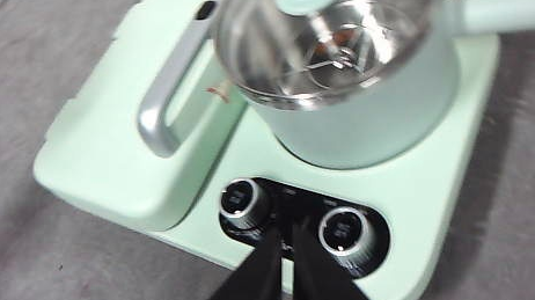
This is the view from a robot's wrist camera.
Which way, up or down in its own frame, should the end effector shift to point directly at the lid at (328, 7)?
up
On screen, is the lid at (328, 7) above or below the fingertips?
above
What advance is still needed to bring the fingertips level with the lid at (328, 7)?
23 cm
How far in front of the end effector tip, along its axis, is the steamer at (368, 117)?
20 cm
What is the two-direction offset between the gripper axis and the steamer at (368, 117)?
right by 5 cm, then down by 4 cm
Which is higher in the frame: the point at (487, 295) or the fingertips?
the fingertips
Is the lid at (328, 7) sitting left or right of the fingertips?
right
